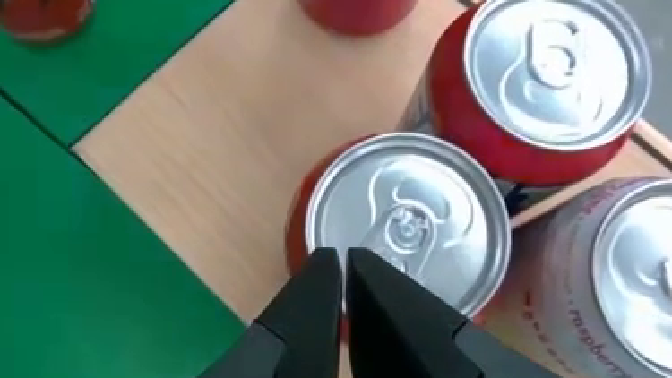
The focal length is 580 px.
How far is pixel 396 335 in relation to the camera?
2.88 inches

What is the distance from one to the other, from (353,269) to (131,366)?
245 mm

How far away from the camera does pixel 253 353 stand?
6.6cm

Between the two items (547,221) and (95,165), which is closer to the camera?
(547,221)

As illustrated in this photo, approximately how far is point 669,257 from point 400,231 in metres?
0.071

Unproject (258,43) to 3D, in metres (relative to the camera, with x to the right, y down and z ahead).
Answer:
(-0.040, -0.074, 0.297)

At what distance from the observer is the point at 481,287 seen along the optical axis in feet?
0.500

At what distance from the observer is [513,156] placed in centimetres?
16.8

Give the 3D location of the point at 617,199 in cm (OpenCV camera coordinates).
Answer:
(7.6, 0.3, 16.3)

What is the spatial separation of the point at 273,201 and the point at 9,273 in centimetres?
15.4

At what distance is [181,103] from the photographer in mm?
287

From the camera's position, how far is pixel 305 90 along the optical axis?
293 mm

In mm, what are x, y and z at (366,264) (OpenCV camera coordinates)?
(5, 12, 96)

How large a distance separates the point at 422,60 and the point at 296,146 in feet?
0.257

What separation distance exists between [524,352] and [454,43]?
0.103 m

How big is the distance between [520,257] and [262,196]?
0.130m

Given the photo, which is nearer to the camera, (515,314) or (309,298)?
(309,298)

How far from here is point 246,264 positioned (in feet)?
0.889

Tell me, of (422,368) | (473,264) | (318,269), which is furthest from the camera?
(473,264)

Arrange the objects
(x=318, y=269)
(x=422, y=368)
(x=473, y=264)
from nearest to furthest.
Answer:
(x=422, y=368), (x=318, y=269), (x=473, y=264)

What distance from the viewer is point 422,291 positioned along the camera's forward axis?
86 mm

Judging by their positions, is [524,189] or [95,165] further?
[95,165]

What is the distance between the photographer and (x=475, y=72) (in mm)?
168
